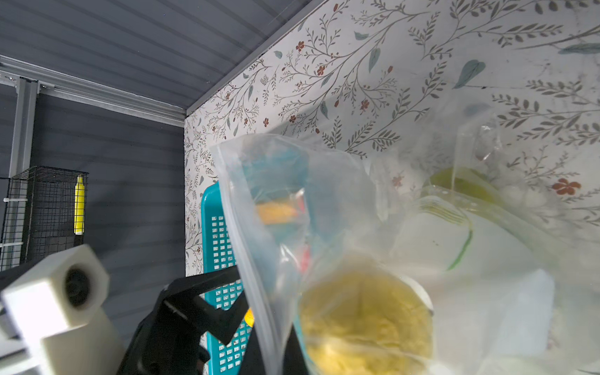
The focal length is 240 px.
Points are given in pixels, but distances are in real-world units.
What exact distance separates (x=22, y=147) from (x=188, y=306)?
0.647 m

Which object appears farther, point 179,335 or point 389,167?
point 389,167

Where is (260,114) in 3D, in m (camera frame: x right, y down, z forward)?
(-0.086, -0.148, 0.499)

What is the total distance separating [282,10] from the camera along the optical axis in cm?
46.2

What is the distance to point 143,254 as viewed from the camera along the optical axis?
648mm

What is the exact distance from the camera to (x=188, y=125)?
72.9cm

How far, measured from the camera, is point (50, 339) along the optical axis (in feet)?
0.321

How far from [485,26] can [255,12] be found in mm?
378

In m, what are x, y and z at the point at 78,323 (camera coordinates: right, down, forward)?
(-0.107, 0.062, 0.104)

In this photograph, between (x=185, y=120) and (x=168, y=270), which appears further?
(x=185, y=120)

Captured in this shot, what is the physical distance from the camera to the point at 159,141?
0.720 m

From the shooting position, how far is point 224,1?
0.420 meters

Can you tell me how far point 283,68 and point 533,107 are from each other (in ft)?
1.187

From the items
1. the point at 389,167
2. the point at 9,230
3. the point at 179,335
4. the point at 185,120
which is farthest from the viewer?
the point at 185,120

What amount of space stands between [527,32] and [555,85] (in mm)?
57

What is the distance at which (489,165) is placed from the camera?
26.5 centimetres

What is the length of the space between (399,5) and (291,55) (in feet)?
0.634

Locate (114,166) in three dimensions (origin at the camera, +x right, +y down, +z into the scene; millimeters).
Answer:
(-531, -58, 620)

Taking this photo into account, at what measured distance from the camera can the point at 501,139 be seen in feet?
0.854

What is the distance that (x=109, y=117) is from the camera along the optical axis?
626 millimetres

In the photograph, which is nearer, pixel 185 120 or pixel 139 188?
pixel 139 188

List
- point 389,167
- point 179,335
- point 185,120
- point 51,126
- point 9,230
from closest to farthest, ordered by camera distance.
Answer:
point 179,335 < point 389,167 < point 9,230 < point 51,126 < point 185,120
